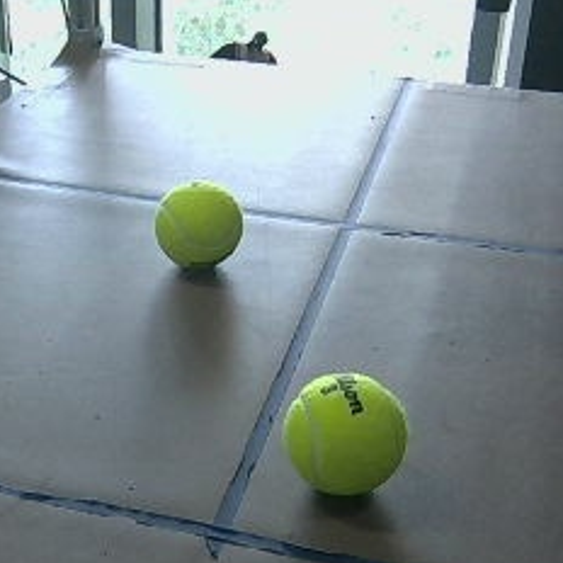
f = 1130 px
the ball at x=345, y=425_width (inches): 2.6
